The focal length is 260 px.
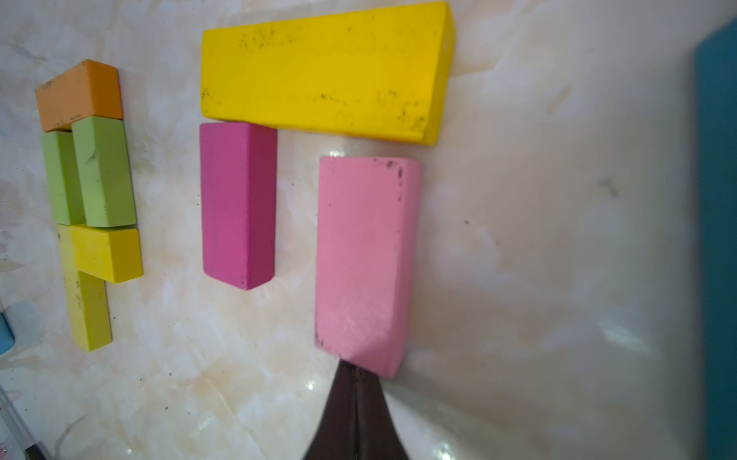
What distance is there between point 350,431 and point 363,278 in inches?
1.39

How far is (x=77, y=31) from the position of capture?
17.5 centimetres

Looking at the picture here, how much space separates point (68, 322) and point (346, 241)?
1.081 ft

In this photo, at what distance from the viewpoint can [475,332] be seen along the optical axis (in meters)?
0.080

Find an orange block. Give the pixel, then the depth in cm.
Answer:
(80, 93), 15.1 cm

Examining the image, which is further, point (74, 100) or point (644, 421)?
point (74, 100)

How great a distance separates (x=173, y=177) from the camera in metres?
0.143

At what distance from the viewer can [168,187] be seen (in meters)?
0.146

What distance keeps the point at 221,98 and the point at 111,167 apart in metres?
0.113

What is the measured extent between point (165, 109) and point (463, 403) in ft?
0.616

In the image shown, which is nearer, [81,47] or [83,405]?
[81,47]

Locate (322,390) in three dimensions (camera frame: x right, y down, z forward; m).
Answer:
(-0.016, 0.067, 0.111)

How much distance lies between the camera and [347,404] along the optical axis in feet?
0.226

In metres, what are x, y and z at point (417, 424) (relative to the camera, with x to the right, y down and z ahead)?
(0.020, 0.068, 0.092)

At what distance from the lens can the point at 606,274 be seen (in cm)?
6.5

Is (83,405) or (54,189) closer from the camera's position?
(54,189)

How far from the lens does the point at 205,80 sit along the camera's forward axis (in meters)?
0.099

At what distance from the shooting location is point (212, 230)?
10.7 cm

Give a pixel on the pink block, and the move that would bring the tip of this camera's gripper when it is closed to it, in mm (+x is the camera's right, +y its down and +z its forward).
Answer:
[366, 258], offset (1, -41, -21)
